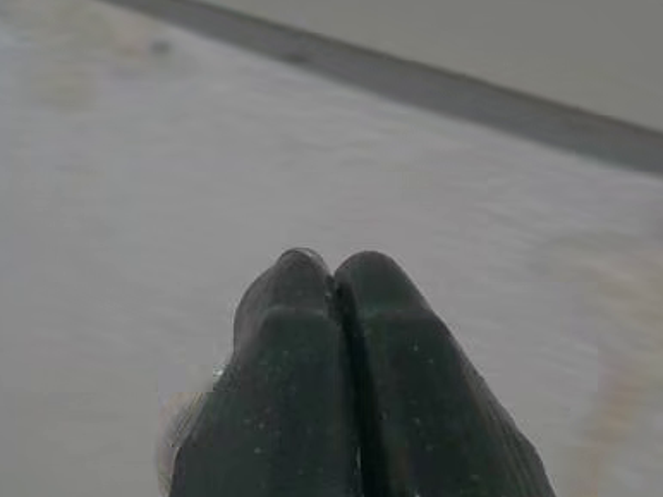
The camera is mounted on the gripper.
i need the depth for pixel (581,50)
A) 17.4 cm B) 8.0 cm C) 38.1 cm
A
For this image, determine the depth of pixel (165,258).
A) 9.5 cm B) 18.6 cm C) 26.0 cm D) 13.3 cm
C
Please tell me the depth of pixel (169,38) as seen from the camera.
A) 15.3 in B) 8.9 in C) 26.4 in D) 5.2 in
B
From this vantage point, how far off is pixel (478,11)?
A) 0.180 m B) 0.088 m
A
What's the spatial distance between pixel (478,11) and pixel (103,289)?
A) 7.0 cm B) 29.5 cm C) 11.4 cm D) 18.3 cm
D
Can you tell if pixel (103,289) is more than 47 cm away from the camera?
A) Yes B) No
B
